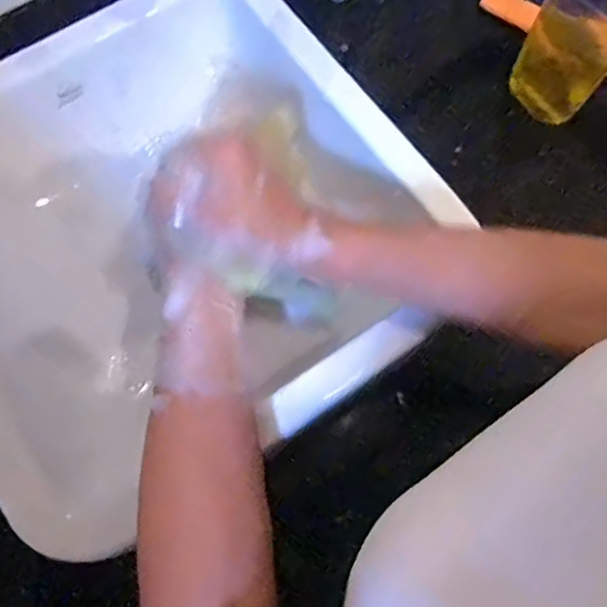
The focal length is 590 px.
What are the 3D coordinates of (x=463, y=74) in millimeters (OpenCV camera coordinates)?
(198, -284, 741)

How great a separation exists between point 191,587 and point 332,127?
37.4 cm

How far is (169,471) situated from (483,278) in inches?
8.34

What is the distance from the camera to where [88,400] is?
1.566ft

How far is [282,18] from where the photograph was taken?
0.511 metres

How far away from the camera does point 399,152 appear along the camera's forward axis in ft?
1.563

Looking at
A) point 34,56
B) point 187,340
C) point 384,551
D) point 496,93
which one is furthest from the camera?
point 496,93

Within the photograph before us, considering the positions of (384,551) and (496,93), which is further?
(496,93)

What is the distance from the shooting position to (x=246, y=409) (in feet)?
1.156

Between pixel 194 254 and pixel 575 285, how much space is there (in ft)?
0.738

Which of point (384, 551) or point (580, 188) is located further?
point (580, 188)

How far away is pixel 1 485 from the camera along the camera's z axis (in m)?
0.376

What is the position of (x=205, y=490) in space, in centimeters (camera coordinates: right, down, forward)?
(-5.2, 9.9, 30.7)

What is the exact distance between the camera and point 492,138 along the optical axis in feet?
2.498

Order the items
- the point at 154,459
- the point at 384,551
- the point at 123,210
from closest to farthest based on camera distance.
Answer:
the point at 384,551 < the point at 154,459 < the point at 123,210

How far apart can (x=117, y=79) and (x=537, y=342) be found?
438mm

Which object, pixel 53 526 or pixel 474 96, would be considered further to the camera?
pixel 474 96

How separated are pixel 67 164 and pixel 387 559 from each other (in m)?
0.457

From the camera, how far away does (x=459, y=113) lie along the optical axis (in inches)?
29.96

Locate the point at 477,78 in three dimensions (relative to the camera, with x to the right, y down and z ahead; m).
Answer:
(0.215, -0.279, 0.739)

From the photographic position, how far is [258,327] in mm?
445

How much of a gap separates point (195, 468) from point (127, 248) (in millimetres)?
307

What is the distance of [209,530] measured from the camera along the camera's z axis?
293 millimetres
